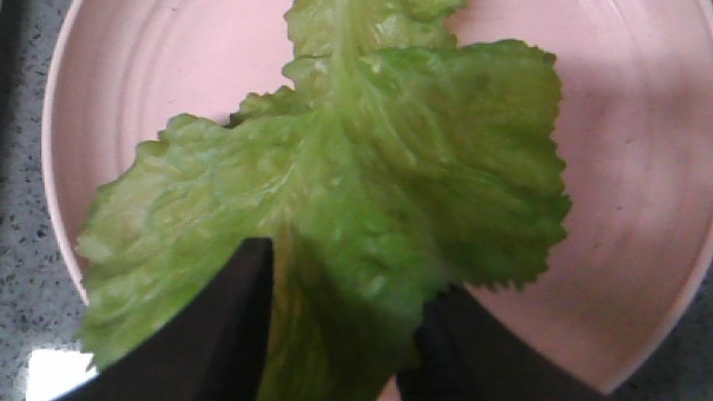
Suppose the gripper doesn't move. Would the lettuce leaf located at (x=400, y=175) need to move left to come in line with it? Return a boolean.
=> True
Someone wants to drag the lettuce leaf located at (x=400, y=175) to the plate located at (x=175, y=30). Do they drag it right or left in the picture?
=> Left.
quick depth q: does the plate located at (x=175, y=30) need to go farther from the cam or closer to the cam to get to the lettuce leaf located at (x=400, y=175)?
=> Closer.
